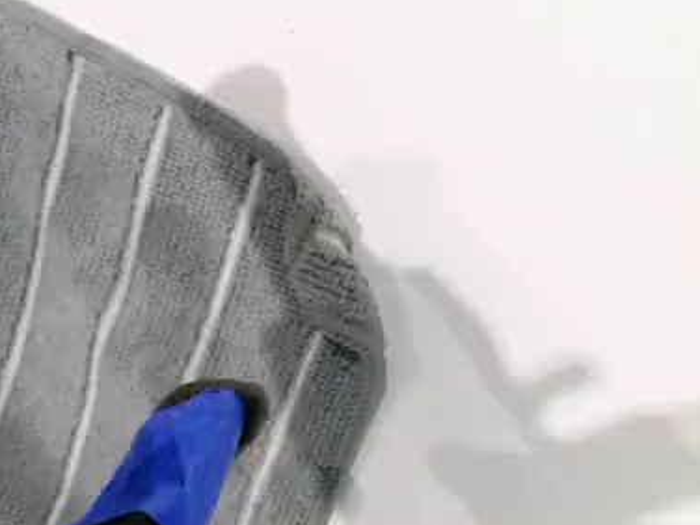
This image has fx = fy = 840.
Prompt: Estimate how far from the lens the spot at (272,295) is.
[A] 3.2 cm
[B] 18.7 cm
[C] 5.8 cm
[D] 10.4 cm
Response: B

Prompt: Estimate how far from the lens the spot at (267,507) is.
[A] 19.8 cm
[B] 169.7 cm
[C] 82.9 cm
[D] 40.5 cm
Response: A

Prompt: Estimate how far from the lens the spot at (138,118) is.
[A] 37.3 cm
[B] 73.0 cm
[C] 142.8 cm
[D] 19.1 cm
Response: D

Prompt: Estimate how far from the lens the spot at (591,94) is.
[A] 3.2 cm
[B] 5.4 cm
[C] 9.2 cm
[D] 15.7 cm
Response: D

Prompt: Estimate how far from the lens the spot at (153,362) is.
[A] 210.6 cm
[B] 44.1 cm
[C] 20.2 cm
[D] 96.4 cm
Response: C

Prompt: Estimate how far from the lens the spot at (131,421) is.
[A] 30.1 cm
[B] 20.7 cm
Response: B

